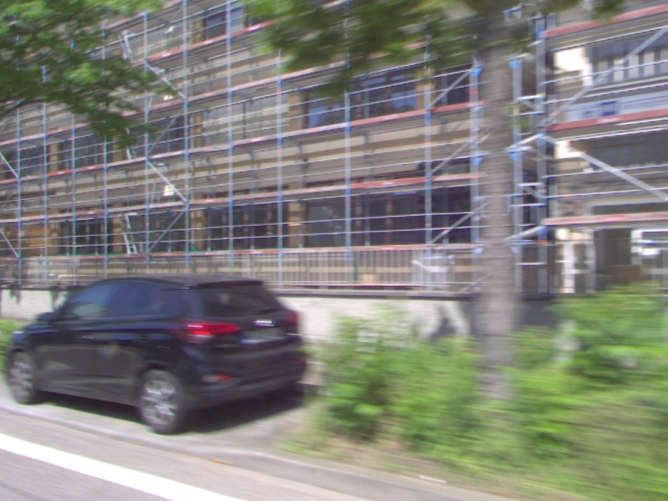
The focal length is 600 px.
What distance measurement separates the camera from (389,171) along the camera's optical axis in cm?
2080

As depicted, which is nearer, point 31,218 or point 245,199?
point 245,199

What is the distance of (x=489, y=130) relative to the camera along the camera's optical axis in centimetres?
466

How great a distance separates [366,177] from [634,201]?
32.4 feet

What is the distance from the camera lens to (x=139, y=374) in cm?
616

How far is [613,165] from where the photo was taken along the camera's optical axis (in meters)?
13.2

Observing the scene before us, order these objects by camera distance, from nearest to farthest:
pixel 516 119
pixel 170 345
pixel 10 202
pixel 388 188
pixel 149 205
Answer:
pixel 516 119
pixel 170 345
pixel 388 188
pixel 149 205
pixel 10 202

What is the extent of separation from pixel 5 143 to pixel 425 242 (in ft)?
86.3

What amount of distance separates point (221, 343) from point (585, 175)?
10473 millimetres

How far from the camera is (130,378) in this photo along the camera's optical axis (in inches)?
249

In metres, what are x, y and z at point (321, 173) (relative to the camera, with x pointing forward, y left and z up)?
(22.73, 0.40, 2.77)

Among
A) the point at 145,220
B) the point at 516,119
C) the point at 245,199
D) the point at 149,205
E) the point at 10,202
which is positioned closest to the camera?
the point at 516,119

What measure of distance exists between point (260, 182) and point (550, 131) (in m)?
14.2

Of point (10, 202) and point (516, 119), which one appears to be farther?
point (10, 202)

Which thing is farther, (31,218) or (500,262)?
(31,218)

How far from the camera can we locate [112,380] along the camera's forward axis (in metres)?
6.65

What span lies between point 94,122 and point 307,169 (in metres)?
12.2

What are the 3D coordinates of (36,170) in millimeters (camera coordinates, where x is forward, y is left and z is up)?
(39921, 18263, 4804)

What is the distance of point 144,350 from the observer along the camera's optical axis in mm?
5967

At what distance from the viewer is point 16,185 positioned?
1417 inches

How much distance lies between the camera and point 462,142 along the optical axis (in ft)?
62.4

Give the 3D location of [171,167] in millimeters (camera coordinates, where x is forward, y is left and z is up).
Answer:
(28286, 7239, 3603)

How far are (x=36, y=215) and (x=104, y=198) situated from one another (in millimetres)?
3991
